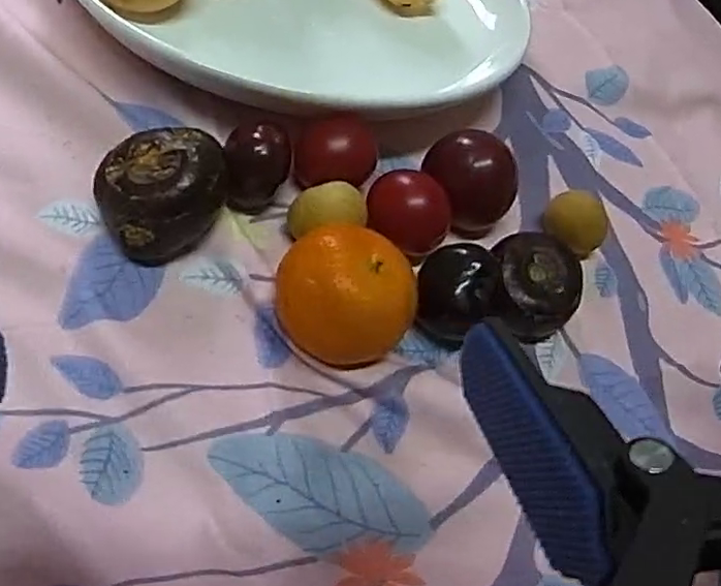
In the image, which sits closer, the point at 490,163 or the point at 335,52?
the point at 490,163

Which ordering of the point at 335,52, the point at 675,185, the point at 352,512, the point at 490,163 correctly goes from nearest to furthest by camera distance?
the point at 352,512, the point at 490,163, the point at 335,52, the point at 675,185

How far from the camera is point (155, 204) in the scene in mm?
191

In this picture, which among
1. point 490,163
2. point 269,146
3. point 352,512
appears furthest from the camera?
point 490,163

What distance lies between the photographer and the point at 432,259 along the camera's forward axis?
0.221 m

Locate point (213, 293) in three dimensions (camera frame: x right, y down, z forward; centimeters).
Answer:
(-4.8, 0.0, 20.7)

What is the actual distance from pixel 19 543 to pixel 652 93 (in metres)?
0.395

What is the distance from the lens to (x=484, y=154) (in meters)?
0.241

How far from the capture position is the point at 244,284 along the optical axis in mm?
211

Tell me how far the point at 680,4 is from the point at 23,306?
52.3 cm

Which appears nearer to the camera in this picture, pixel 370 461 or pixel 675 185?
pixel 370 461

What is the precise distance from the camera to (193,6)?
272 mm

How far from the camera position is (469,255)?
0.220 meters

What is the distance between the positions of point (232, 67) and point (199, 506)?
7.22 inches

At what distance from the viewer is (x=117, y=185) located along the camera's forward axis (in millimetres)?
193

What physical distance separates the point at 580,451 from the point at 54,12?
279 mm

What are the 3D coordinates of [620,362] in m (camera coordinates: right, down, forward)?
(0.108, 0.033, 0.249)

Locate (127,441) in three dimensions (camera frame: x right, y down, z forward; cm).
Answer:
(-6.5, 4.5, 17.2)

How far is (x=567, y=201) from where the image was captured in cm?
26.0

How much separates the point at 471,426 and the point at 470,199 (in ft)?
0.282

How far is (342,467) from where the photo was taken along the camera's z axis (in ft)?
0.623

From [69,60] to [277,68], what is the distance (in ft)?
0.304
